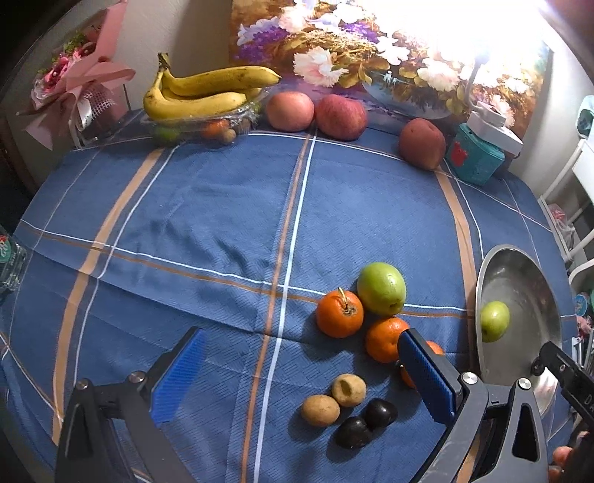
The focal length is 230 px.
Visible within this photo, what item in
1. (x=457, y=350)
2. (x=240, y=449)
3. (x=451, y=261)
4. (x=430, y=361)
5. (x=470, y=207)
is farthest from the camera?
(x=470, y=207)

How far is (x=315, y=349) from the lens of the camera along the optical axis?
16.6cm

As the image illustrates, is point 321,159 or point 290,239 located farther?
point 321,159

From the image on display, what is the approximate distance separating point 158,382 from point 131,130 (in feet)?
1.640

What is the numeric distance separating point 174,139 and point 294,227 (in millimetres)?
244

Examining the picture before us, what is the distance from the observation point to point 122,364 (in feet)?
0.454

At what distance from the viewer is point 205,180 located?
241mm

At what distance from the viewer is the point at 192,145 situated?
276mm

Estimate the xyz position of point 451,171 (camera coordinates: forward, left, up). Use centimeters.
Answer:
(30.6, -25.9, 15.4)

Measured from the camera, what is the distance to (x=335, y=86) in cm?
28.8

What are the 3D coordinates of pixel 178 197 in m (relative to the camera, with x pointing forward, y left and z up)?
(0.227, 0.139, 0.073)

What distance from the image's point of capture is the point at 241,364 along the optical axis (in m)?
0.156

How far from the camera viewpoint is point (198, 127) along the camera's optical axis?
25.6cm

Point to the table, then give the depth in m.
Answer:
(223, 223), 0.214 m

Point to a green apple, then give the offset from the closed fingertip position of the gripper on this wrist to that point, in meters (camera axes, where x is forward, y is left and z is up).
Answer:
(381, 288), offset (0.026, -0.059, 0.015)

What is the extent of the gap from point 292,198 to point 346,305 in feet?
0.435

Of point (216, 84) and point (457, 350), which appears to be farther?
point (216, 84)

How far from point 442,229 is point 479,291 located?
9.2 cm

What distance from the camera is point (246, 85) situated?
0.780ft
